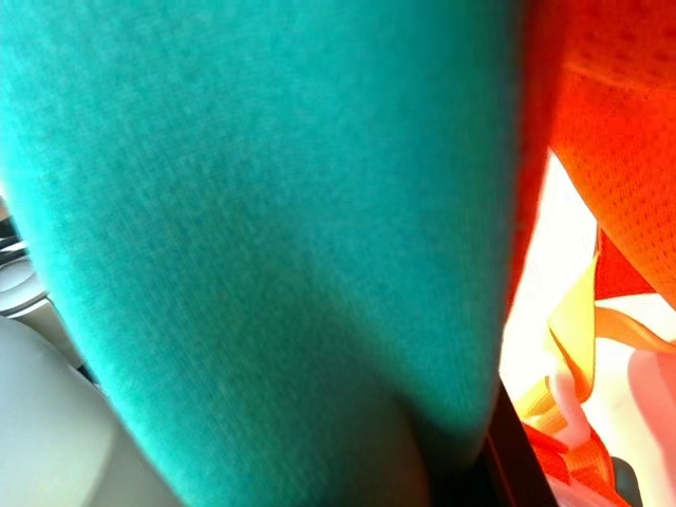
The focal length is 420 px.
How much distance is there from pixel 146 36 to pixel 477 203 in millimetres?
45

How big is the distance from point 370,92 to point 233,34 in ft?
0.057

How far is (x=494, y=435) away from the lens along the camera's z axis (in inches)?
2.45

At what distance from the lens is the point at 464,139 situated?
0.172ft

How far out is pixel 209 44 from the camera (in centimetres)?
4.9

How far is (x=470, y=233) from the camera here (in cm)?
5.5

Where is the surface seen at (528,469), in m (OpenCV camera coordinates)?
(0.029, 0.033, 0.062)

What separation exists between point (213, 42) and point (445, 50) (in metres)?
0.027

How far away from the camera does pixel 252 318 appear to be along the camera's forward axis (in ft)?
0.178

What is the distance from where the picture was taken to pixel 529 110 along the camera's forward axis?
0.055 metres

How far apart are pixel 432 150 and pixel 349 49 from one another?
0.052 feet

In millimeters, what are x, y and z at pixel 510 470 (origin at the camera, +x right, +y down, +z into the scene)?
(26, 32, 61)

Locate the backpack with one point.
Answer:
[263,210]

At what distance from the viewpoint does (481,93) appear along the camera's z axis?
5.2cm

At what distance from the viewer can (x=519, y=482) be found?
6.0cm
